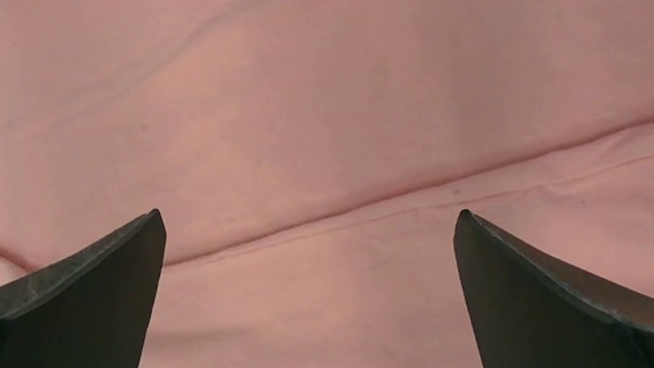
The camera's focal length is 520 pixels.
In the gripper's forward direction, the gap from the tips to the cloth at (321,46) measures 155 millimetres.
